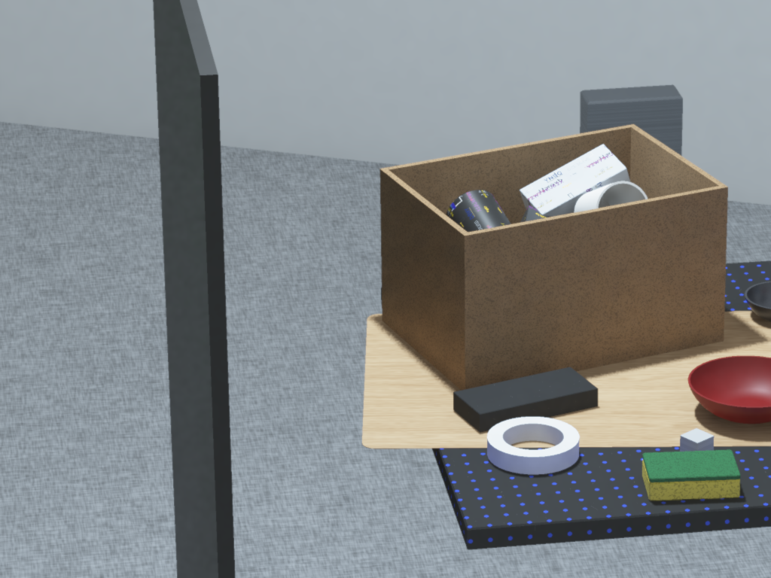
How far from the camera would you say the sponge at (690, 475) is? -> 4.07 meters
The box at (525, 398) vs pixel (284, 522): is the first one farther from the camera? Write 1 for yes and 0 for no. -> 0
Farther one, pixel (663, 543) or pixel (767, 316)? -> pixel (663, 543)
